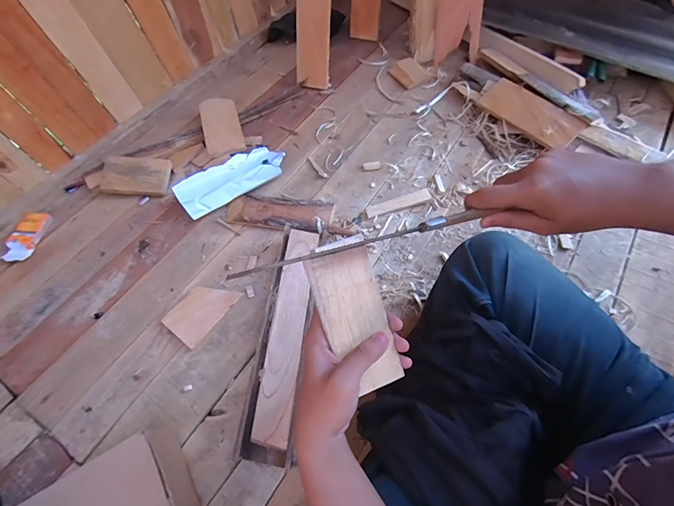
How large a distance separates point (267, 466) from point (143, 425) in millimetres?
229

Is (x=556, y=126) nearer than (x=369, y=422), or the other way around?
(x=369, y=422)

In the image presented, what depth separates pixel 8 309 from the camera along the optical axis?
0.74 meters

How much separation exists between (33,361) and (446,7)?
1.29m

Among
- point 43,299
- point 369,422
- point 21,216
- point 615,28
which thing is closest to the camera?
point 369,422

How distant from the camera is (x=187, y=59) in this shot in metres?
1.07

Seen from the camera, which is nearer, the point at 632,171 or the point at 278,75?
the point at 632,171

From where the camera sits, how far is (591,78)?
36.80 inches

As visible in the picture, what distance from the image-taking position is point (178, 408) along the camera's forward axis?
627 millimetres

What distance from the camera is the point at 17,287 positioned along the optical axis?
2.505 feet

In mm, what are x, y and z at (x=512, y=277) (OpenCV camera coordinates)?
(244, 34, 506)

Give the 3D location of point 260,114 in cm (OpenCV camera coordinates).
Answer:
(-21.2, -38.3, 100.8)

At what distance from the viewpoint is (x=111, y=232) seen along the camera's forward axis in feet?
2.74

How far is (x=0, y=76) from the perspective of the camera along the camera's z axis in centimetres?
75.4

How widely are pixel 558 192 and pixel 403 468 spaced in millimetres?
325

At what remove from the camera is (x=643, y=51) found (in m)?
0.96

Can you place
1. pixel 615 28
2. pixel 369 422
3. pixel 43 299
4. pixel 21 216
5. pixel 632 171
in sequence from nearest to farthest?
1. pixel 632 171
2. pixel 369 422
3. pixel 43 299
4. pixel 21 216
5. pixel 615 28

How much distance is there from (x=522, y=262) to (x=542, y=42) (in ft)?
2.72

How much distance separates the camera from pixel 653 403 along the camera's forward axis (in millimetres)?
439

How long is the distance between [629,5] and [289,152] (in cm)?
107.0

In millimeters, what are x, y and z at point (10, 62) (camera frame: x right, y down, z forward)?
(-673, -393, 748)

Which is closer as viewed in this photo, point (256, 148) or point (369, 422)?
point (369, 422)

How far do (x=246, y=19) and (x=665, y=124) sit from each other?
1236mm
